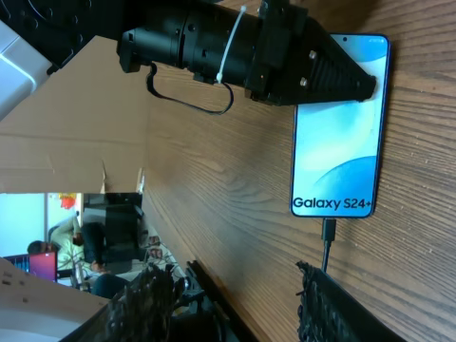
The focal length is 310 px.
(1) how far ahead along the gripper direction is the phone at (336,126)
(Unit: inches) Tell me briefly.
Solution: About 7.2 inches.
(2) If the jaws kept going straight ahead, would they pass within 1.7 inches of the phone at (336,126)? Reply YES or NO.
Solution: NO
